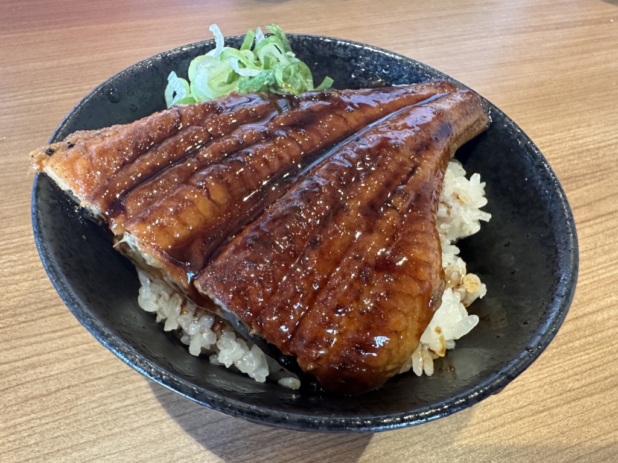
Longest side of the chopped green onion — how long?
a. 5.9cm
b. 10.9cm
a
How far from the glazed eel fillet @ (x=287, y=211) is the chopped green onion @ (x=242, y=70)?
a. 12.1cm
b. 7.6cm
b
